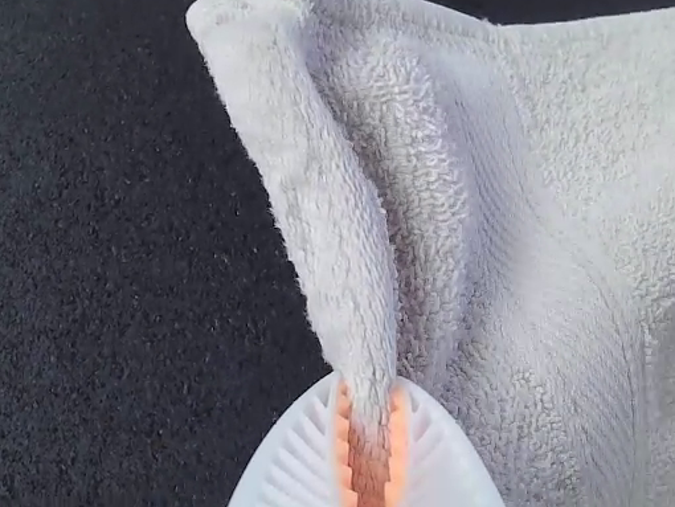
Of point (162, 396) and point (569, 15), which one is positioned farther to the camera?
point (569, 15)

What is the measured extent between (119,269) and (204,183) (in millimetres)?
29

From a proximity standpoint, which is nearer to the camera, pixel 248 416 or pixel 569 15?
pixel 248 416

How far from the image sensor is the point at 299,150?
13.1 centimetres

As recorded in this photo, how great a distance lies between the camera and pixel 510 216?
148 millimetres

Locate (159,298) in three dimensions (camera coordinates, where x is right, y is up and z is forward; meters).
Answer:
(-0.041, -0.010, 0.162)

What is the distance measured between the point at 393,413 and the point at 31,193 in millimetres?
113

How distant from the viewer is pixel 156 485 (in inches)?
5.73

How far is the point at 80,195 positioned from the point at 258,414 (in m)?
0.071

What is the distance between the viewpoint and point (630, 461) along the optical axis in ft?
0.424

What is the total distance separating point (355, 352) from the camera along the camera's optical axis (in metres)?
0.121

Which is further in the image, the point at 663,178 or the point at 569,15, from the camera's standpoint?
the point at 569,15

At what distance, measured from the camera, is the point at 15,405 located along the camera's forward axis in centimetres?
15.1

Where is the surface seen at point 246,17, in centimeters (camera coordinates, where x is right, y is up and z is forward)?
(-1.9, 4.8, 14.0)

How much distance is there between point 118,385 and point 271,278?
1.69 inches

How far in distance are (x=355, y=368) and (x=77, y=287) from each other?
3.07 inches

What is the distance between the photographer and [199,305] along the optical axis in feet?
0.530

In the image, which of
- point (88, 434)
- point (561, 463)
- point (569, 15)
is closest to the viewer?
point (561, 463)

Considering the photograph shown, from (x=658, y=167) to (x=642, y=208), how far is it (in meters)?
0.012

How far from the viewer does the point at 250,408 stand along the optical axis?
0.153 meters

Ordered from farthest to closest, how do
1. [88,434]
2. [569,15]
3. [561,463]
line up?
[569,15], [88,434], [561,463]

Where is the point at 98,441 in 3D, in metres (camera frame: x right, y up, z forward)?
(-0.053, -0.041, 0.149)

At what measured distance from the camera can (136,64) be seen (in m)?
0.187
